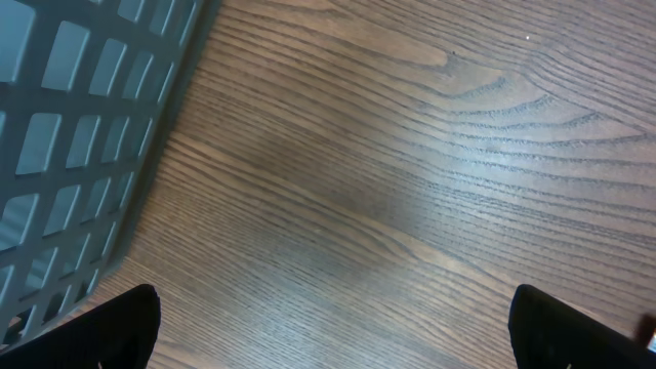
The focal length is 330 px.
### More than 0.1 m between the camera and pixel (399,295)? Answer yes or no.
Yes.

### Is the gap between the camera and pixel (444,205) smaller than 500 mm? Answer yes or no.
Yes.

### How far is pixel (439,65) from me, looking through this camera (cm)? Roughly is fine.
22 cm.

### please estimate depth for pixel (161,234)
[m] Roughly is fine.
0.26 m.

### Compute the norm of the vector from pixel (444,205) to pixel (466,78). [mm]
86 mm.

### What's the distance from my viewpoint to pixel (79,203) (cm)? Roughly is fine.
18 cm.

